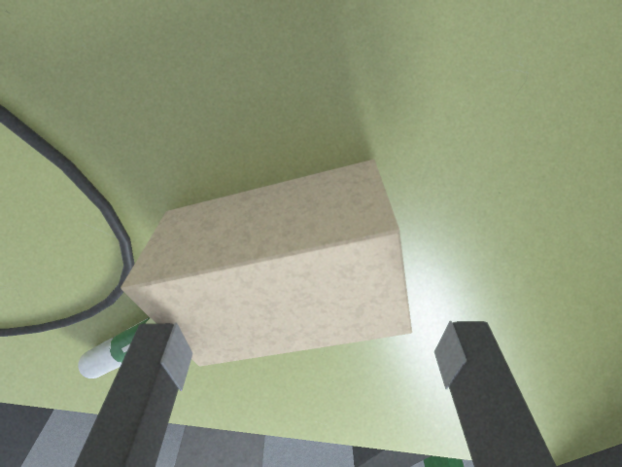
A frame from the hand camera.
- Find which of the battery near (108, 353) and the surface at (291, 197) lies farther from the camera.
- Of the battery near (108, 353) and the surface at (291, 197), the one farther from the camera is the battery near (108, 353).
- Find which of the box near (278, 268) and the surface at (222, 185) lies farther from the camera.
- Of the box near (278, 268) and the surface at (222, 185), the one farther from the camera is the surface at (222, 185).
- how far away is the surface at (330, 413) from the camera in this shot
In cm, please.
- The camera is separated from the surface at (330, 413) by 28.1 centimeters.
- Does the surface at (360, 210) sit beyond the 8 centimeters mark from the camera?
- Yep
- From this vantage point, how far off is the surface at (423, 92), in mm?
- The camera is separated from the surface at (423, 92) by 109 millimeters.
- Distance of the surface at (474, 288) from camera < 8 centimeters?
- Nope
